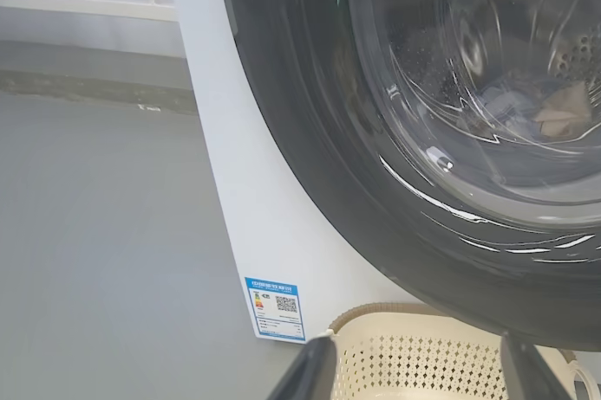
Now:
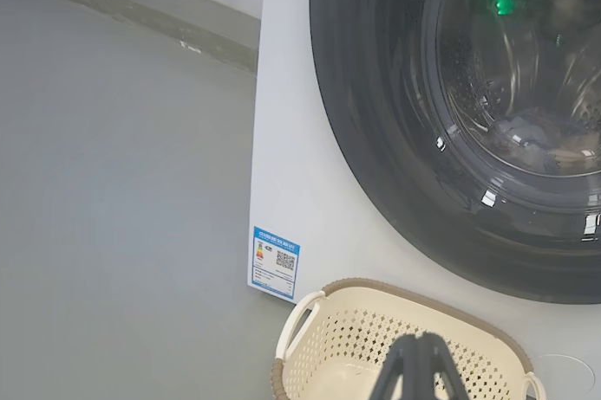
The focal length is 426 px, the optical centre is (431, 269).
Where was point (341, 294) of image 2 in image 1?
[352, 326]
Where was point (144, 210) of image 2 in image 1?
[137, 286]
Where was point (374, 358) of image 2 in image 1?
[403, 381]
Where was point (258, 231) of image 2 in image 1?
[250, 281]
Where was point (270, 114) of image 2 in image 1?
[224, 157]
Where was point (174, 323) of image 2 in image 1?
[190, 396]
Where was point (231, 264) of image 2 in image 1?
[235, 319]
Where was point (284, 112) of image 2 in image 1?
[239, 151]
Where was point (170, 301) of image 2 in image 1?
[181, 374]
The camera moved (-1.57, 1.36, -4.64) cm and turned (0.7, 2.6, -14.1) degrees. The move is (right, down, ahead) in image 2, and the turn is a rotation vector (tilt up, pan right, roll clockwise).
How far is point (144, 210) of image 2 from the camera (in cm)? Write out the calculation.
In image 1: (137, 286)
Lens distortion: small
Corrected for the turn = (137, 286) rotated by (-0.7, -2.6, 14.1) degrees = (112, 215)
Shift in x = 112 - 144 = -32 px
Pixels from centre = 112 - 431 = -319 px
Depth = (focal length * move right - pixels from centre * move ahead) / shift = (426 * (-1.57) - (-319) * (-4.64)) / (-32) = (-668.82 - 1480.16) / (-32) = -2148.98 / (-32) = 67.2 cm
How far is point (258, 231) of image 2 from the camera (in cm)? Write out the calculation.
In image 1: (250, 281)
Lens distortion: small
Corrected for the turn = (250, 281) rotated by (-0.7, -2.6, 14.1) degrees = (229, 239)
Shift in x = 229 - 258 = -29 px
Pixels from centre = 229 - 431 = -202 px
Depth = (focal length * move right - pixels from centre * move ahead) / shift = (426 * (-1.57) - (-202) * (-4.64)) / (-29) = (-668.82 - 937.28) / (-29) = -1606.1 / (-29) = 55.4 cm
